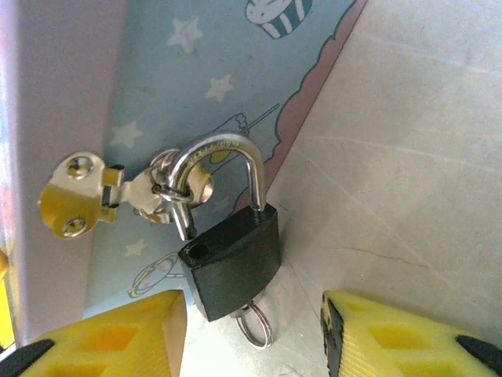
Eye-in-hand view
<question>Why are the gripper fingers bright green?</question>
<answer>They are yellow, not green.</answer>
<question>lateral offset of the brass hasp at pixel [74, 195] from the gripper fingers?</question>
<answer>Left by 0.039 m</answer>
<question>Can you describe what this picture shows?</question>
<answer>A padlock with a dark body hangs from a gold-coloured latch on a pale blue and purple patterned box, with two yellow gripper fingers at the bottom edge.</answer>
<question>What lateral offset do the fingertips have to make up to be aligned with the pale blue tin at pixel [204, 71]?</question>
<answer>Left by 0.011 m</answer>
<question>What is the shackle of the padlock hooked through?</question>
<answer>The shackle is hooked through the metal latch on the side of the patterned box.</answer>
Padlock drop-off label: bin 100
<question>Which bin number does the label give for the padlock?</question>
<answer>The label says the padlock goes in bin 100.</answer>
